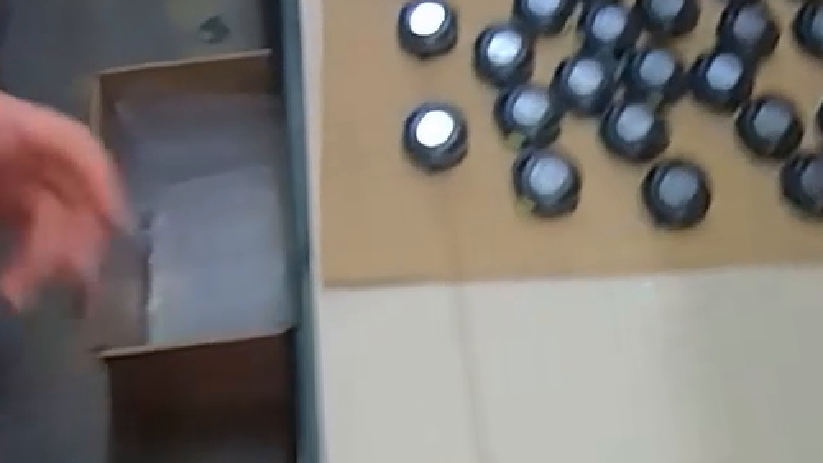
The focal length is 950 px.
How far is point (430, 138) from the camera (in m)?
0.405
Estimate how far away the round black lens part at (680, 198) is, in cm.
40.1
